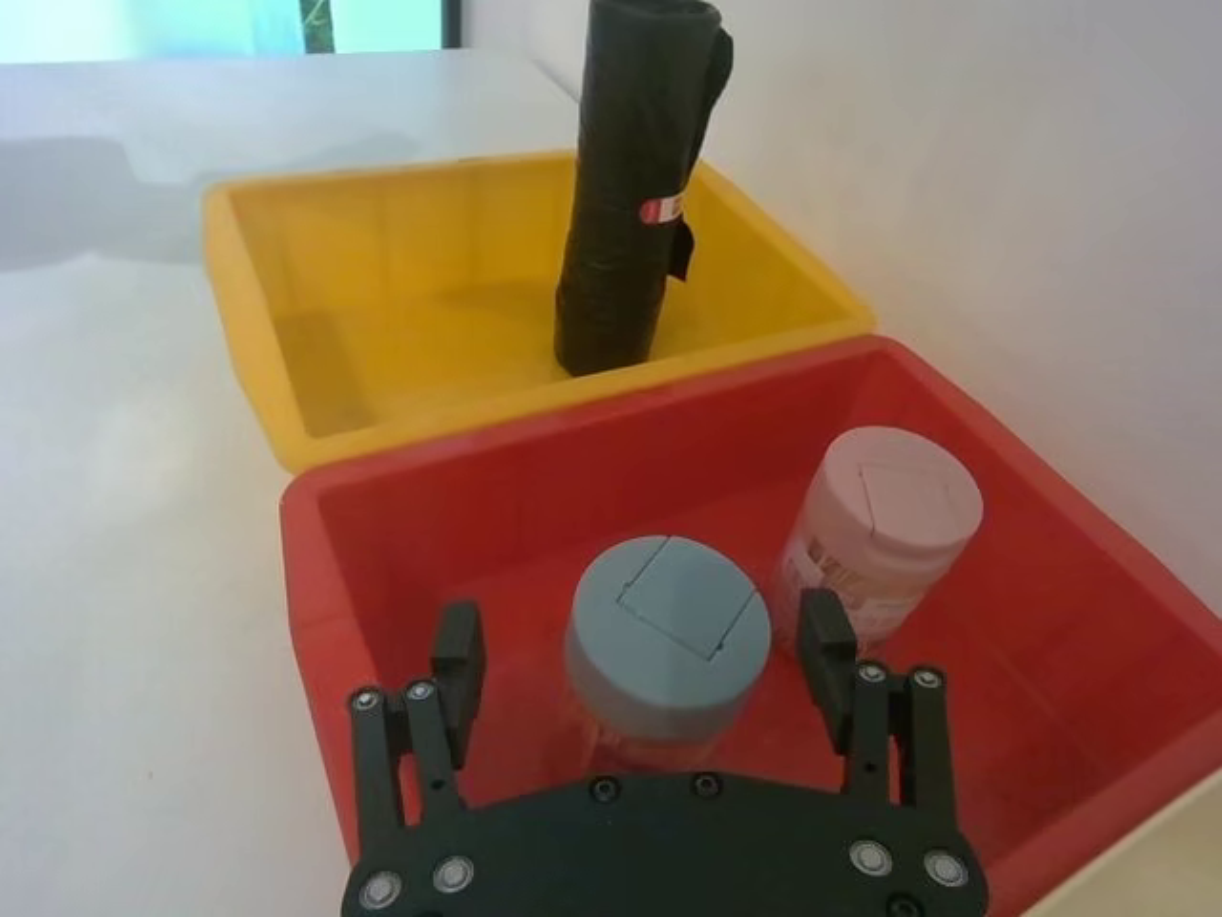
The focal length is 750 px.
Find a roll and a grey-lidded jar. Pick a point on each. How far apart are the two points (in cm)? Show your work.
Roll: pixel (631, 182), depth ~ 29.5 cm
Grey-lidded jar: pixel (671, 631), depth ~ 18.0 cm
Offset across the image ~ 15.0 cm
Depth offset = 29.5 - 18.0 = 11.5 cm
Straight-line distance = sqrt(offset across the image**2 + depth offset**2) = sqrt(15.0**2 + 11.5**2) = 18.9 cm
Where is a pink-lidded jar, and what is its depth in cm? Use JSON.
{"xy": [881, 526], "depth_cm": 21.4}
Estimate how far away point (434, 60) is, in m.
0.626
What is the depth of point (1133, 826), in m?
0.169
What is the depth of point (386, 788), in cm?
12.9
